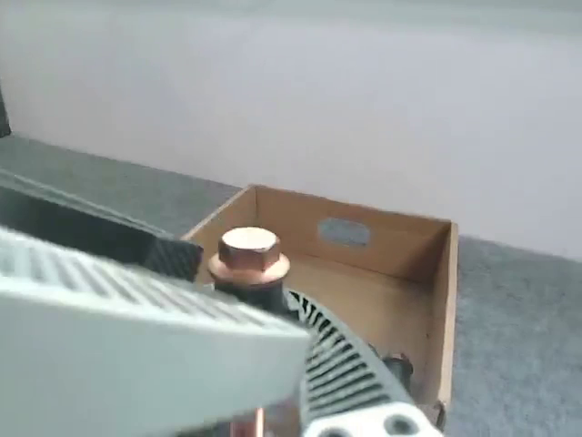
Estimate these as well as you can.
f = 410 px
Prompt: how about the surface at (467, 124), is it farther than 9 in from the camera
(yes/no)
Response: yes

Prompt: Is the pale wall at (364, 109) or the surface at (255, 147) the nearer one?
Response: The pale wall at (364, 109) is closest.

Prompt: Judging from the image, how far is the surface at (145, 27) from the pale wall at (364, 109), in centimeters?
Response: Approximately 27.9 cm.

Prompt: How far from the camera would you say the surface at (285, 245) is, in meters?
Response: Its depth is about 0.401 m.

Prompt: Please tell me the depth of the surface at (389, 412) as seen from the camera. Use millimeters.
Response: Looks like 76 mm.

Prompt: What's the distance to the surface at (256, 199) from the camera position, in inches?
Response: Somewhere near 15.5 in.

